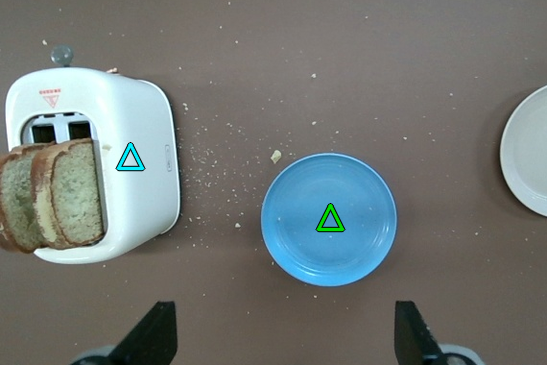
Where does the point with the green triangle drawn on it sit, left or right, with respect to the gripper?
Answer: Compared with the jaws, the point with the green triangle drawn on it is off to the right.
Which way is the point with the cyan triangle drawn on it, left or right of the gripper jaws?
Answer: The point with the cyan triangle drawn on it lies to the gripper's left.
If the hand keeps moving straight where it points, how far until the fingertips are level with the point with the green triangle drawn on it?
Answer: The forward distance from the fingertips along the gripper's axis to the point with the green triangle drawn on it is 39.3 centimetres.
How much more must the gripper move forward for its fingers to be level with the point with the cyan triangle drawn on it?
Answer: Moving straight along its axis, the tool tip reaches the level of the point with the cyan triangle drawn on it after 26.3 centimetres.
